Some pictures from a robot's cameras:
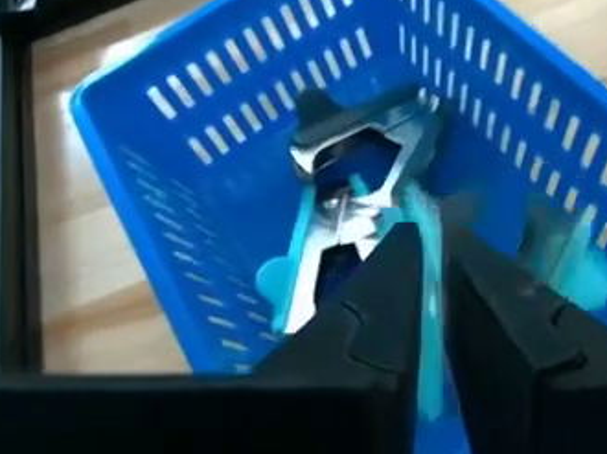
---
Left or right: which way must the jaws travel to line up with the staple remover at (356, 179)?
Left
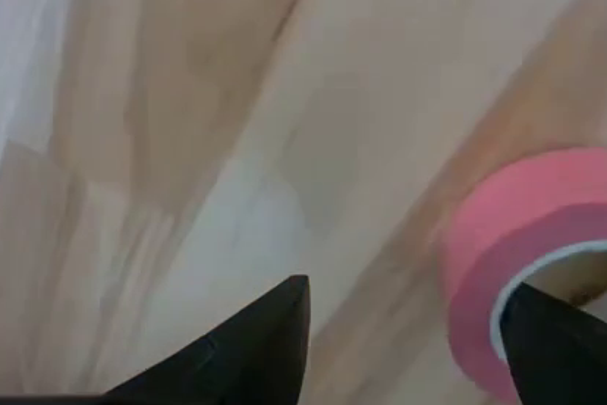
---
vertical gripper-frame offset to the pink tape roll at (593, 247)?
1.9 centimetres up
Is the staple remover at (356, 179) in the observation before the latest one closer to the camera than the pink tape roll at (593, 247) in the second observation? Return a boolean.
False
